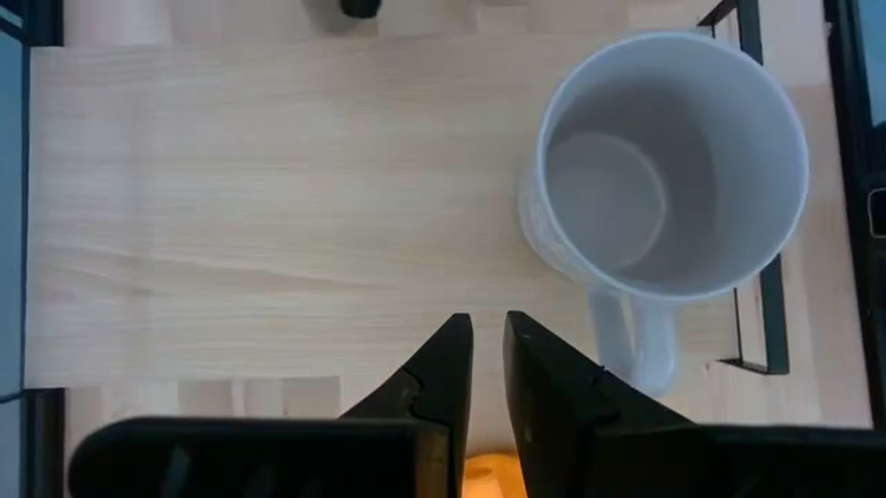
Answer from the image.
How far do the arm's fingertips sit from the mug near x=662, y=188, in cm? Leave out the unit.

18.1

